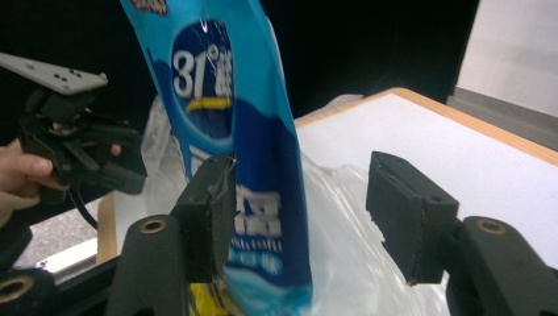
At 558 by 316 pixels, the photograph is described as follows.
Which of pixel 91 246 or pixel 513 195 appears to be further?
pixel 91 246

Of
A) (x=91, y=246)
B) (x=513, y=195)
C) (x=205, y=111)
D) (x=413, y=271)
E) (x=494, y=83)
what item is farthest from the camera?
(x=494, y=83)

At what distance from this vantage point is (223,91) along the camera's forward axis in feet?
0.49

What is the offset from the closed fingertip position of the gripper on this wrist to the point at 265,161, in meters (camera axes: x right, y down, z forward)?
(-0.015, -0.005, 0.029)

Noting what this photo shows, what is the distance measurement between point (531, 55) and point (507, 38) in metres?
0.14

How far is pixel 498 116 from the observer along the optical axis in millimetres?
1510

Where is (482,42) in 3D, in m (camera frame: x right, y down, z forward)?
(1.086, -0.613, 1.512)

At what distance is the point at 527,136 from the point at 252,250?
1719 mm

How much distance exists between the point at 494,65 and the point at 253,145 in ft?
6.08

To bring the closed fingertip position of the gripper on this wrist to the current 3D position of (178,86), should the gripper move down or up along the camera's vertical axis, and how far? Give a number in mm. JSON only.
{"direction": "up", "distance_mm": 49}

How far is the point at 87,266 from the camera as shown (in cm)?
109.2

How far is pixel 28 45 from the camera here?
815 mm

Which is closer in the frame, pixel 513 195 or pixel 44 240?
pixel 513 195

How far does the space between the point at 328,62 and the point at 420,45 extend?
398 mm

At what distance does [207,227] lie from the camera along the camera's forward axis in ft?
0.24

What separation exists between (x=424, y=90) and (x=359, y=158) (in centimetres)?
111.6

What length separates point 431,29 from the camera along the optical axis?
3.824ft

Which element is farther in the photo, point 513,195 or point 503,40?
point 503,40

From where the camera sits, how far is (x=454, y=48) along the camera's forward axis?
1.16 metres

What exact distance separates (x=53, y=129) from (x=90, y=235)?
1.17m

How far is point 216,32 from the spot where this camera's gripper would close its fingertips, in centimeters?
8.5

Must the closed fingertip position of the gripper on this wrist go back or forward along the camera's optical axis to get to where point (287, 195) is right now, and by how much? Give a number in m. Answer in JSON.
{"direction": "forward", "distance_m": 0.032}

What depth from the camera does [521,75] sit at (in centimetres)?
142.0

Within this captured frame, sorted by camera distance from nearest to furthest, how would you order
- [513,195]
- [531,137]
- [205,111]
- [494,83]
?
[205,111], [513,195], [531,137], [494,83]

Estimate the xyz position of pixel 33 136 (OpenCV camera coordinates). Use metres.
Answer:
(-0.229, -0.020, 0.266)

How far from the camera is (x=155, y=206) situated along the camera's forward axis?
37.1cm

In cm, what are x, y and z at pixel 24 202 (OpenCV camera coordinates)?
(-28.4, 5.0, 31.7)
